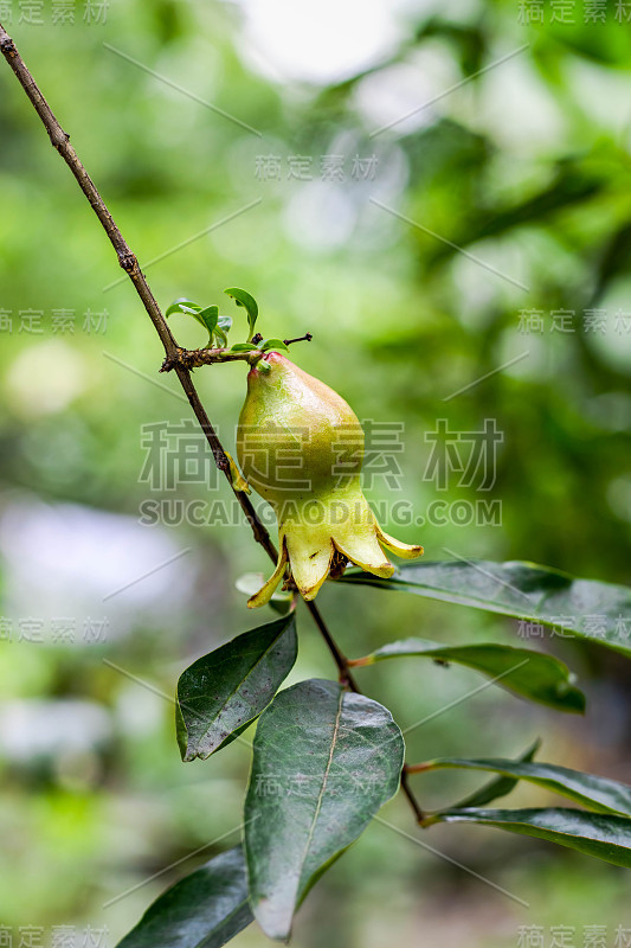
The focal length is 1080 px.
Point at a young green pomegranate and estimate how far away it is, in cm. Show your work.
Pixel: (310, 478)
Edge pixels: (268, 352), (339, 572)
Size in pixels = sqrt((339 - 268)**2 + (572 - 352)**2) = 231 px
Real size ~ 4.7 cm
Distance from the camera = focal length * real size / size in pixels = 1080 * 4.7 / 231 = 22.0 cm
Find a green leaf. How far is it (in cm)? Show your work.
Pixel: (311, 790)
Edge pixels: (262, 926), (349, 693)
Size in pixels = sqrt((349 - 262)**2 + (926 - 693)**2) = 249 px
Real size ~ 4.4 cm
Distance from the camera = focal length * real size / size in pixels = 1080 * 4.4 / 249 = 19.1 cm
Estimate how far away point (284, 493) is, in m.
0.22
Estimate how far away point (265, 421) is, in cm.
21.5
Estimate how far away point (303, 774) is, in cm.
19.6
